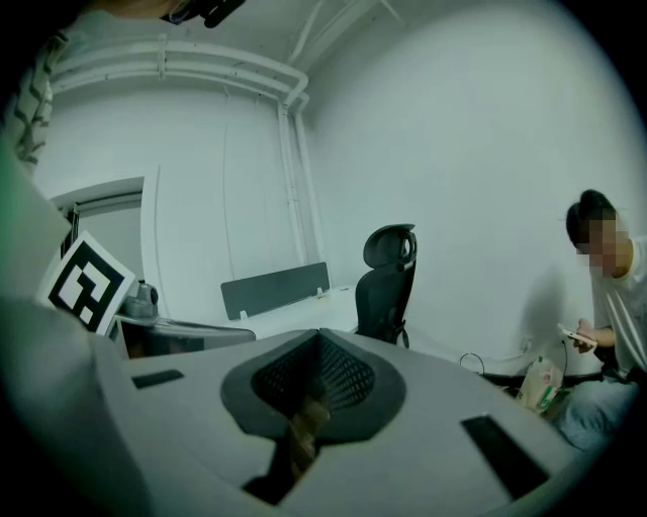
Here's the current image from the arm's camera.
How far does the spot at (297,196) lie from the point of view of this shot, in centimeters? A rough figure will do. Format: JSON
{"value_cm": 129}
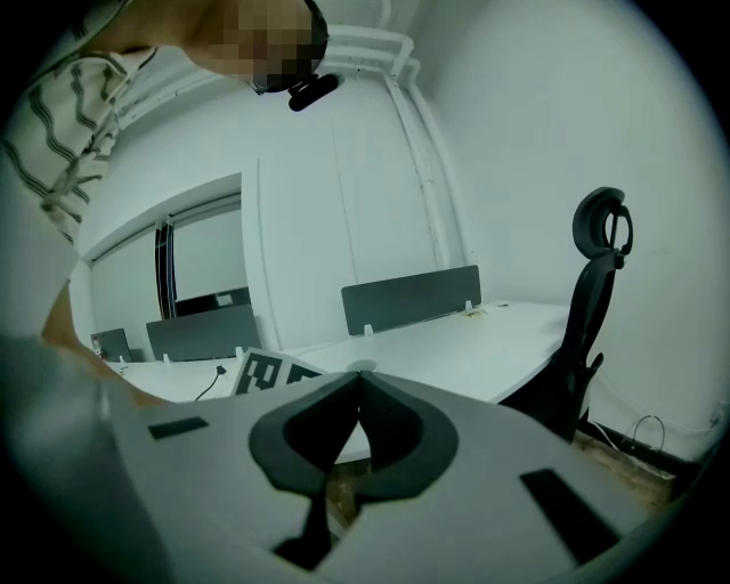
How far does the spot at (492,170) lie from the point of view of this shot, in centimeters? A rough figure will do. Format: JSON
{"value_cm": 77}
